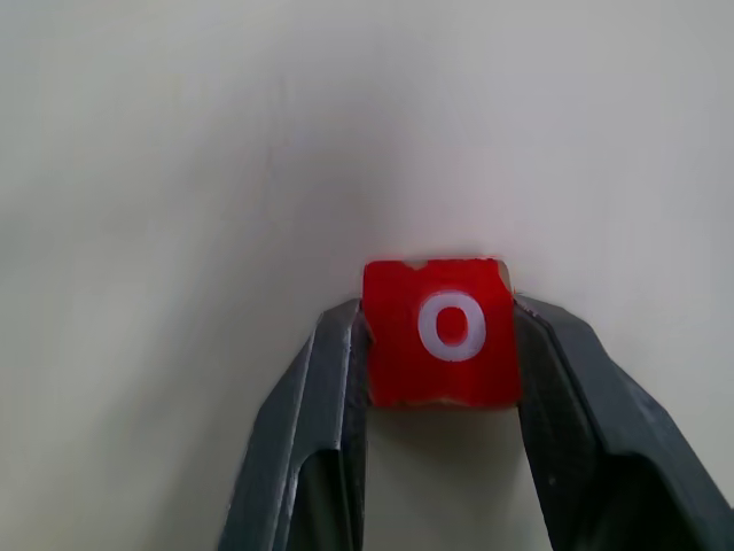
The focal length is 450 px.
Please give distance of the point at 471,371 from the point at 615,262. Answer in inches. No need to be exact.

approximately 2 inches

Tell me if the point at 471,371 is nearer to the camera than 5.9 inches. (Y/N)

Y

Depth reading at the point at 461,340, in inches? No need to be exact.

approximately 4 inches

